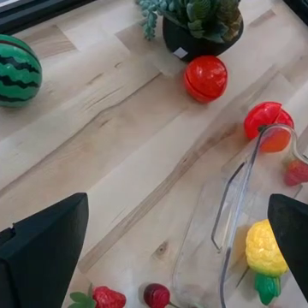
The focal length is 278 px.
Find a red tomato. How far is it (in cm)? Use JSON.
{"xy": [206, 77], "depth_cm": 32.2}
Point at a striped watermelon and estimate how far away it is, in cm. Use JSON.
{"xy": [3, 70], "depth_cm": 22.7}
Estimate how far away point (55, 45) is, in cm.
31.4
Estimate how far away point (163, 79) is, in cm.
34.9
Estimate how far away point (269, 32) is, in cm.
45.7
